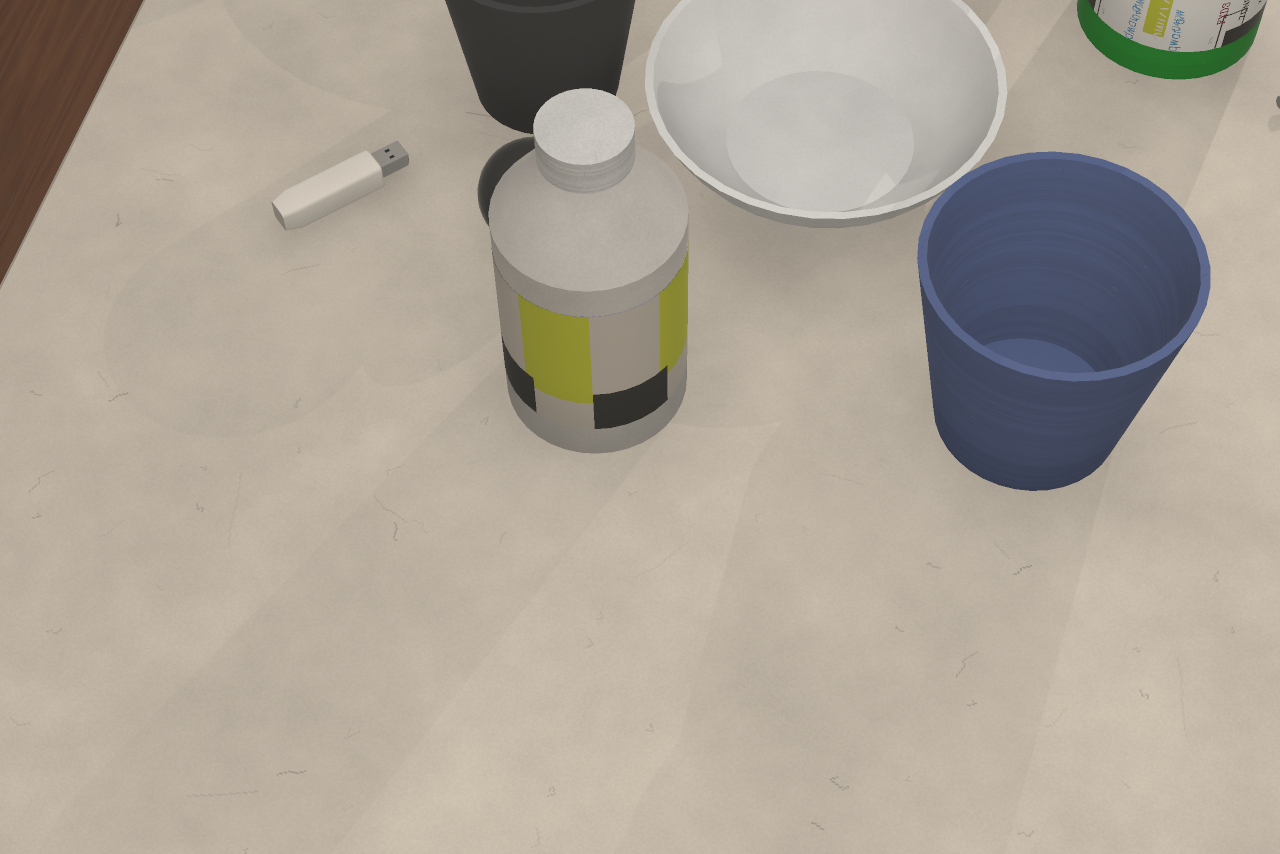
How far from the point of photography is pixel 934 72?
0.788m

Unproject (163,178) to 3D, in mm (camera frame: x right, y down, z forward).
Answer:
(-177, -92, 785)

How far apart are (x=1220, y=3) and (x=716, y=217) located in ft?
0.657

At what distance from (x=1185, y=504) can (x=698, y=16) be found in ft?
0.830

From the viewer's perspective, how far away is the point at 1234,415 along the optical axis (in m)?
0.720

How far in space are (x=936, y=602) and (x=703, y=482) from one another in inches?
3.44

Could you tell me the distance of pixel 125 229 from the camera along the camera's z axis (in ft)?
2.532

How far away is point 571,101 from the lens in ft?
2.067

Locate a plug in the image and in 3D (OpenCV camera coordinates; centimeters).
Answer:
(337, 186), at (-10.9, -8.7, 76.7)

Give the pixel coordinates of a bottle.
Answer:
(591, 278)

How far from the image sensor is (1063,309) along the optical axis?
0.721m

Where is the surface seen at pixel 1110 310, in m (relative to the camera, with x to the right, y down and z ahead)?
(0.157, -0.039, 0.708)

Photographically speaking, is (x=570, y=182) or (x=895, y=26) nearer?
(x=570, y=182)

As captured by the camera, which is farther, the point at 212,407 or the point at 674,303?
the point at 212,407

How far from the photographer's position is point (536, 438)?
0.719 meters

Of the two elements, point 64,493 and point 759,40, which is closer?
point 64,493

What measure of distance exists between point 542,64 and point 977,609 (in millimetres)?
247

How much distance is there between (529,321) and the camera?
664mm

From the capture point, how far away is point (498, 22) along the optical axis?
2.408 feet
